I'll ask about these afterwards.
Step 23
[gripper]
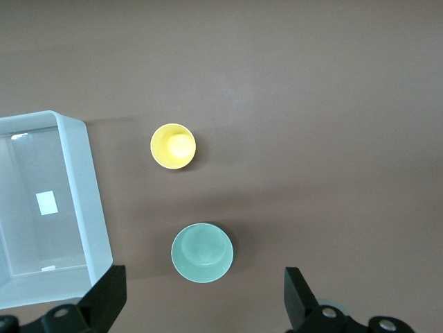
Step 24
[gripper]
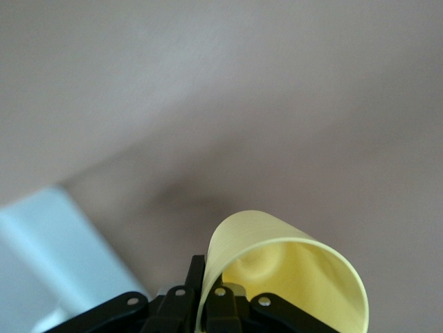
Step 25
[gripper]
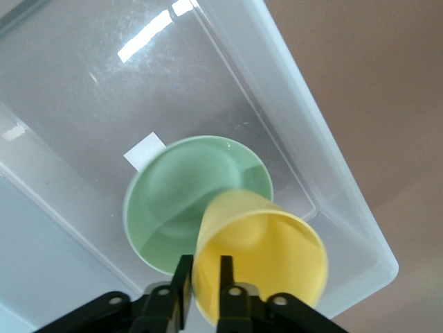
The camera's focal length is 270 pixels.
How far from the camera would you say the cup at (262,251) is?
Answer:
The camera sees the cup at (262,251) at a depth of 22.2 centimeters.
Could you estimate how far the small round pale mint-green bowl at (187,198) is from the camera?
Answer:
The small round pale mint-green bowl at (187,198) is at a depth of 25.4 centimeters.
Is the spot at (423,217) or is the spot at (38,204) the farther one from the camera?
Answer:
Of the spot at (423,217) and the spot at (38,204), the camera is farther from the spot at (423,217).
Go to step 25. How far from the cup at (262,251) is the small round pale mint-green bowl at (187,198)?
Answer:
As the crow flies, the small round pale mint-green bowl at (187,198) to the cup at (262,251) is 8.4 centimeters.
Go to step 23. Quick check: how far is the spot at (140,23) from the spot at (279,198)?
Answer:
The estimated distance from the spot at (279,198) to the spot at (140,23) is 43.0 centimeters.
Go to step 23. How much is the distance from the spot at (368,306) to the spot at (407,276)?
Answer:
distance from the spot at (368,306) to the spot at (407,276) is roughly 10.6 centimeters
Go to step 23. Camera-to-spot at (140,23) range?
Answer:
The estimated depth of the spot at (140,23) from the camera is 50.0 centimeters.
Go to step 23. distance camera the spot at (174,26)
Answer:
The distance between the lens and the spot at (174,26) is 50.0 centimeters.
